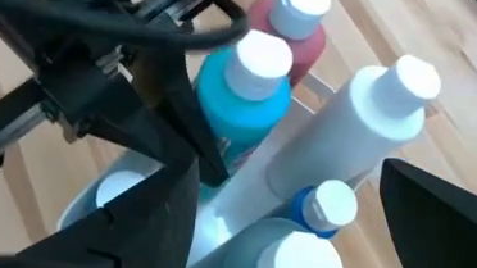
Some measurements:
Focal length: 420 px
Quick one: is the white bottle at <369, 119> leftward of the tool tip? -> no
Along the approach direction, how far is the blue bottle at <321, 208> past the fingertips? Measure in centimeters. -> 10.4 centimeters
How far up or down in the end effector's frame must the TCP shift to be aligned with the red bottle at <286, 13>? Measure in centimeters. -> up 2.2 centimeters
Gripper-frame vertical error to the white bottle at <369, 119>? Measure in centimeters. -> down 3.3 centimeters
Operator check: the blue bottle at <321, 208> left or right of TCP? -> right
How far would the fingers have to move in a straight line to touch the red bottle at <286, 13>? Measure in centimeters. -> 12.7 centimeters
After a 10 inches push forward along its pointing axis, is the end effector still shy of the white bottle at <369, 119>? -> no
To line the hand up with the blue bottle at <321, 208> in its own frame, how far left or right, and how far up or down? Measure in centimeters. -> right 2.8 centimeters; down 8.3 centimeters
